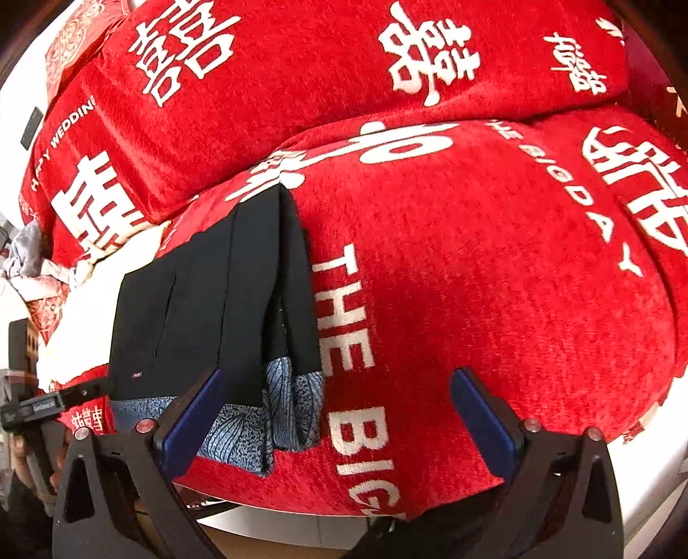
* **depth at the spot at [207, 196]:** 46.6 centimeters.
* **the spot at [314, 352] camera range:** 14.8 centimeters.
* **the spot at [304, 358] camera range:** 14.6 centimeters.
